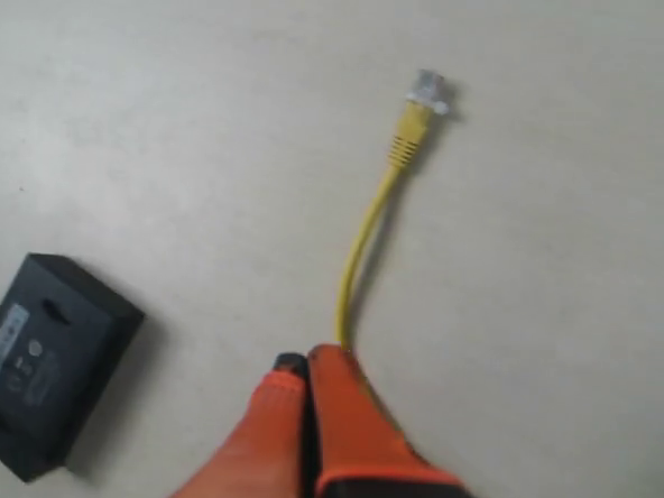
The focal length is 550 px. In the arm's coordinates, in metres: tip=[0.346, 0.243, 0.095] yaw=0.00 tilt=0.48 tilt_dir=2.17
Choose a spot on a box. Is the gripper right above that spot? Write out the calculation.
Box: pixel (39, 361)
Spot straight below the gripper: (378, 338)
Error right in the picture ≈ -0.142 m
Error up in the picture ≈ -0.015 m
Picture right, in the arm's axes = (cos(yaw), sin(yaw)) = (cos(0.00), sin(0.00)) = (1.000, 0.000)
Picture up, in the arm's axes = (-sin(yaw), cos(yaw)) = (0.000, 1.000)
Move = error right × picture right + error up × picture up = -0.142 × (1.000, 0.000) + (-0.015) × (0.000, 1.000) = (-0.142, -0.015) m
Goal = tip + move = (0.346, 0.243) + (-0.142, -0.015) = (0.204, 0.228) m
Distance to move = √((-0.142)² + (-0.015)²) = 0.143 m
Lined up (within 0.02 m)? 0.143 ≥ 0.02, so no
